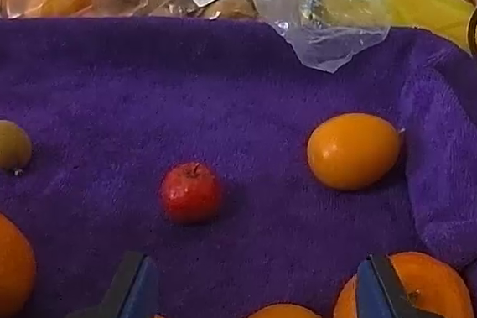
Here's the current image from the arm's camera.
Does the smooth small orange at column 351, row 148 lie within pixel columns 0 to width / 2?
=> No.
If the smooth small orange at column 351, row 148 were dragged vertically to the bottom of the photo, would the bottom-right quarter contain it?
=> Yes.
